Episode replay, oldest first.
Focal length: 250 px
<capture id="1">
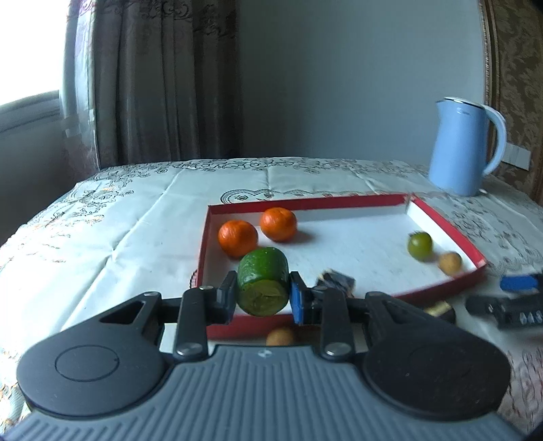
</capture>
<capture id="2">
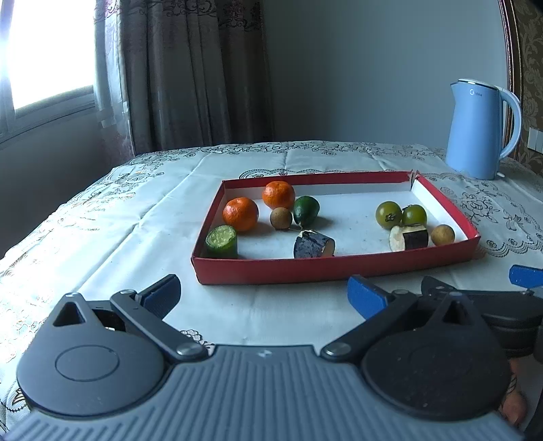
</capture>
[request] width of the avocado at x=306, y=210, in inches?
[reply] About 1.2 inches.
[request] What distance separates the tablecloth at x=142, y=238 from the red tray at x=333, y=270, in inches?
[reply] roughly 9.8 inches
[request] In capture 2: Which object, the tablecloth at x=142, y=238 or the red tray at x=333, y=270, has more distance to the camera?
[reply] That would be the tablecloth.
